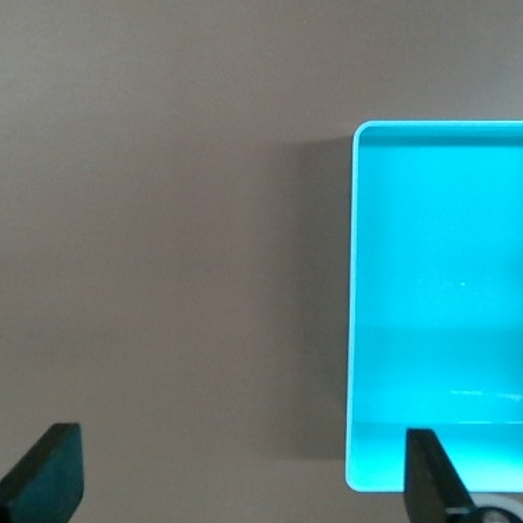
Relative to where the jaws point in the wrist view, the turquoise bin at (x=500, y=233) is 1.9 centimeters up.
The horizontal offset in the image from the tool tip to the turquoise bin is 22.8 centimeters to the right.
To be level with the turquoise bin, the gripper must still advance 38.0 centimeters.
